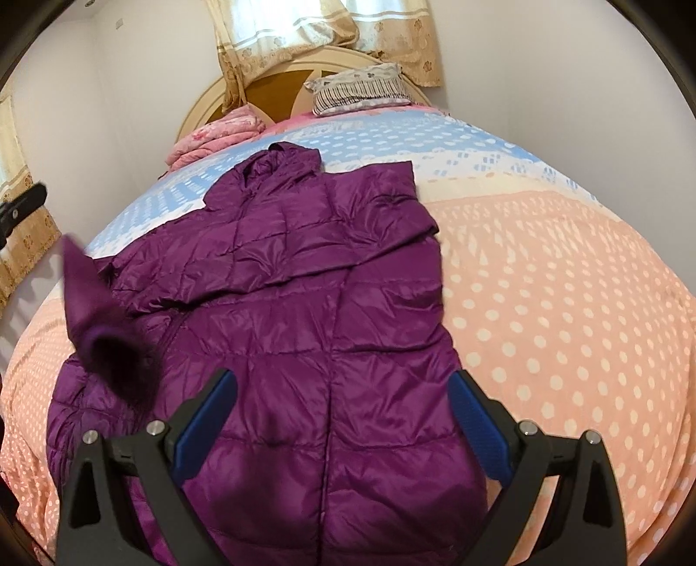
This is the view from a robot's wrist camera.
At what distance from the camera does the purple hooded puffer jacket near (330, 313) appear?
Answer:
Around 18.1 centimetres
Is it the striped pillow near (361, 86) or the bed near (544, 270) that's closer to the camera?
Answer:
The bed
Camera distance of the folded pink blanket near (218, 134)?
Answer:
Around 114.4 centimetres
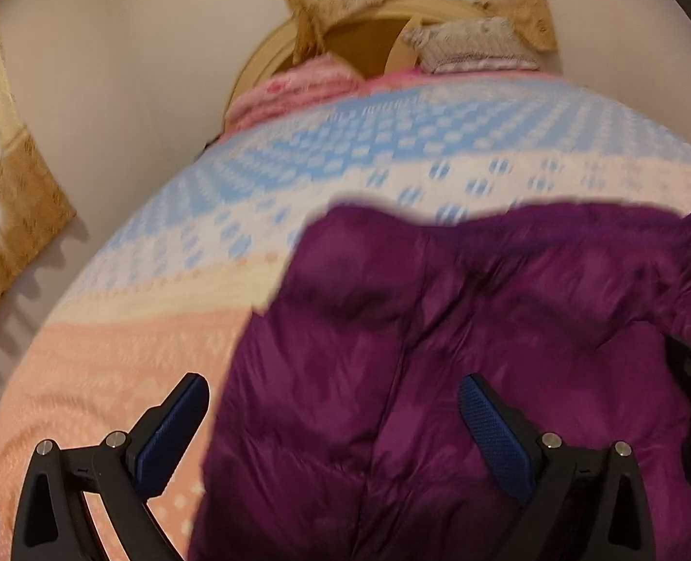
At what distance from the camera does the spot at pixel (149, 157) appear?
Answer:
Around 157.7 centimetres
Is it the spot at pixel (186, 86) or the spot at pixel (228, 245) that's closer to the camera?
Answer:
The spot at pixel (228, 245)
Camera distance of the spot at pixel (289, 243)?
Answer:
Around 27.2 centimetres
